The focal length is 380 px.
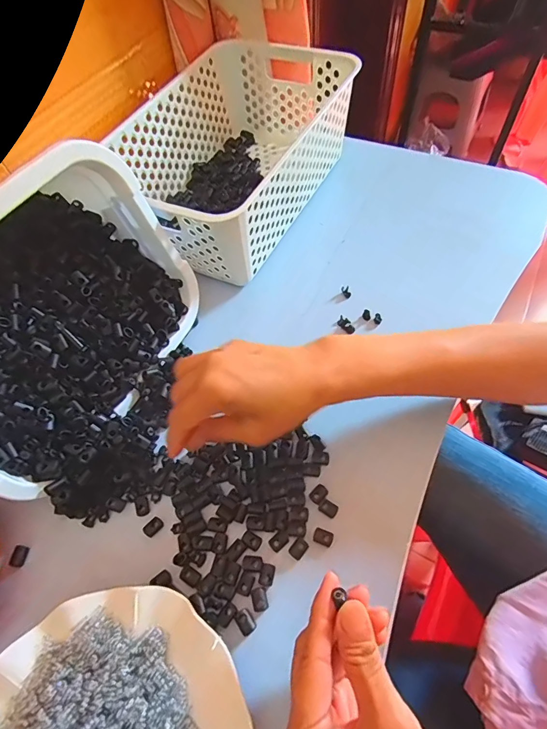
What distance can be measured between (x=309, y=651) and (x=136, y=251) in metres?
0.352

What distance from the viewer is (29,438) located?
30.7cm

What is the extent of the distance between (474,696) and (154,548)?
29.6 cm

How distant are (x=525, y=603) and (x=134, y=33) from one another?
72.9 cm

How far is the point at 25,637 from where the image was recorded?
0.856 ft

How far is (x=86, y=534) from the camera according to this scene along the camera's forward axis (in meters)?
0.316

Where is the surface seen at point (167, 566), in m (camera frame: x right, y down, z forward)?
(-0.082, 0.157, 0.297)

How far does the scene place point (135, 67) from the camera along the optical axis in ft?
1.549

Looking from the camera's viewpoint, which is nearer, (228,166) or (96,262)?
(96,262)

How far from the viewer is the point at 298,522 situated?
30.7 cm

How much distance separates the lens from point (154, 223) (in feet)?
1.138

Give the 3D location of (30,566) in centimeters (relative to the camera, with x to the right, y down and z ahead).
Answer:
(-19.7, 16.4, 31.0)

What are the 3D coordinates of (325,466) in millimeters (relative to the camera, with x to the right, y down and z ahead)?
(45, 87, 328)

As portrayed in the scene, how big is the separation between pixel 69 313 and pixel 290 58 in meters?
0.421

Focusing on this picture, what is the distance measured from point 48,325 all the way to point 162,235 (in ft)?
0.422

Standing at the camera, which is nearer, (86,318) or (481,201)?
(86,318)

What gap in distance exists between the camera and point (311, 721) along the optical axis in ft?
0.635

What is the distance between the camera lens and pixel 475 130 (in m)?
1.510

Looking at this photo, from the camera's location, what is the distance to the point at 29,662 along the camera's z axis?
0.257 metres

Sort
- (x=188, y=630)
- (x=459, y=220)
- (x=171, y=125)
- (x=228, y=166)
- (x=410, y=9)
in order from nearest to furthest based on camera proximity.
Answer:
(x=188, y=630)
(x=171, y=125)
(x=228, y=166)
(x=459, y=220)
(x=410, y=9)

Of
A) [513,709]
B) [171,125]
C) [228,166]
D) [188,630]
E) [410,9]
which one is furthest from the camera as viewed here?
[410,9]

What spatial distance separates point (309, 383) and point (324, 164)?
349mm

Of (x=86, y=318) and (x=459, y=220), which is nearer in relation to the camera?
(x=86, y=318)
